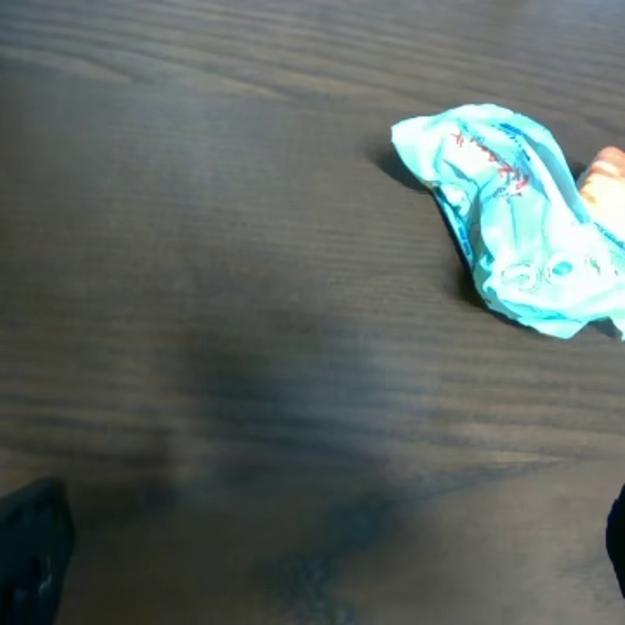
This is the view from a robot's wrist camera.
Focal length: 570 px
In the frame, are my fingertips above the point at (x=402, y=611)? yes
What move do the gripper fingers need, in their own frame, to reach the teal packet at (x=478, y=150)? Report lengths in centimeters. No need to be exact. right by 6 centimeters / up by 3 centimeters / forward by 16 centimeters
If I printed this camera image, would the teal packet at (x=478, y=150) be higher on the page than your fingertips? yes
